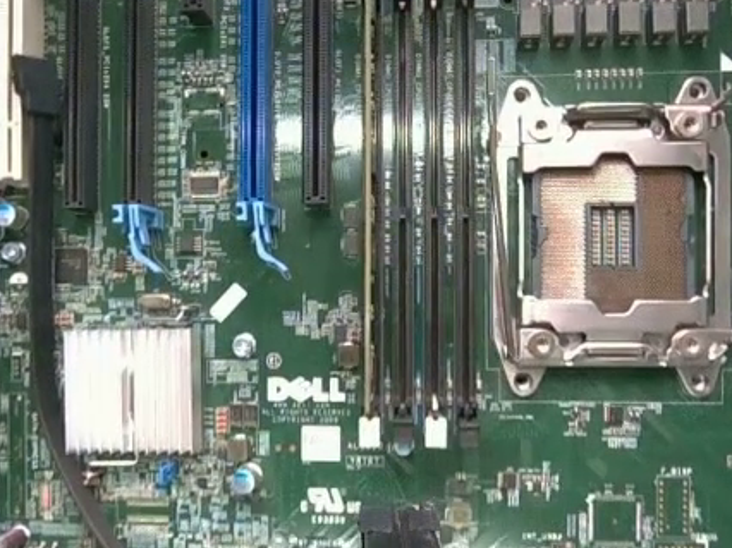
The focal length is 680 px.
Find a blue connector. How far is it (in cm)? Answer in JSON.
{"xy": [138, 219], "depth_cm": 21.7}
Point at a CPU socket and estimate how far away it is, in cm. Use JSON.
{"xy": [610, 193], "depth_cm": 21.7}
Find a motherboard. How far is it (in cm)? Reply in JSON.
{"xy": [432, 222], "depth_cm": 22.2}
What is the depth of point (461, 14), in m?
0.221
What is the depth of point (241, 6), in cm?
22.4
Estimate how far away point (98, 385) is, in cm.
22.4
